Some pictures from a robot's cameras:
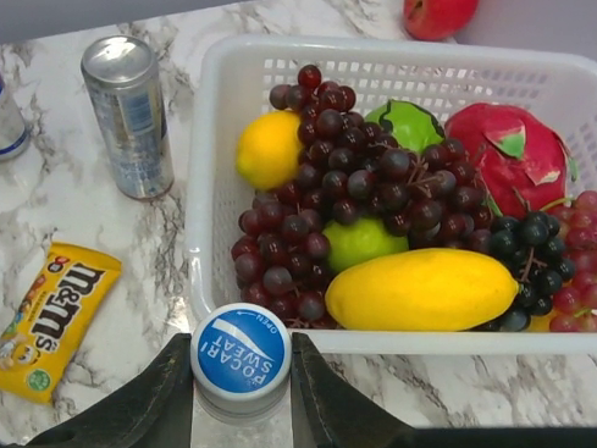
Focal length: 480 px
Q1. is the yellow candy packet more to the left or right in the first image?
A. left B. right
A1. A. left

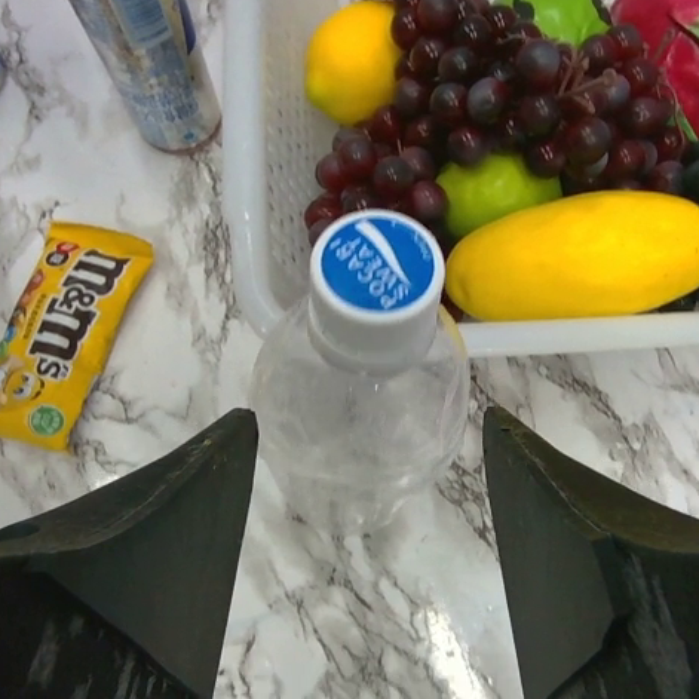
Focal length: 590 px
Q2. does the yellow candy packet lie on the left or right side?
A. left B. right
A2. A. left

